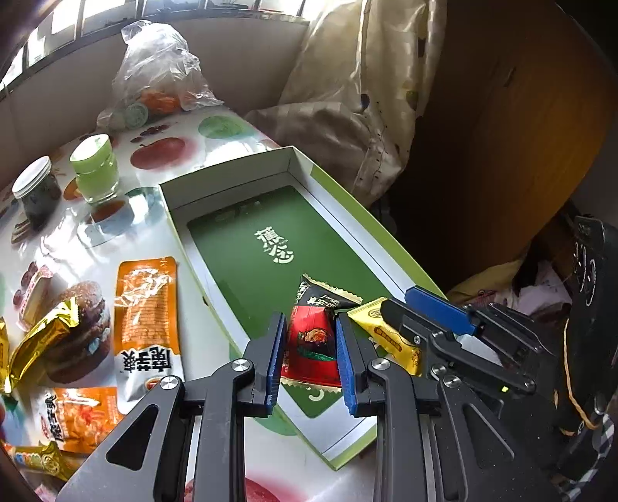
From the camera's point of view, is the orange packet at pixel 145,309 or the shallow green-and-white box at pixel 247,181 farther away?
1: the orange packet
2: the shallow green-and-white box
2

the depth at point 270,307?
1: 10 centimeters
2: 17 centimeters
2

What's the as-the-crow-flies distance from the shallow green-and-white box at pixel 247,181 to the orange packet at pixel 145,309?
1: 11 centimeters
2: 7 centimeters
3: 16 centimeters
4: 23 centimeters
3

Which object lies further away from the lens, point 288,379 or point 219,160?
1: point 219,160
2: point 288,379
1

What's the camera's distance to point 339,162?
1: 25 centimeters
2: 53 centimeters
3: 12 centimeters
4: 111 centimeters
2

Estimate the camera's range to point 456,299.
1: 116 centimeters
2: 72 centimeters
2

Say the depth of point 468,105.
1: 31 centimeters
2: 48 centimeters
2

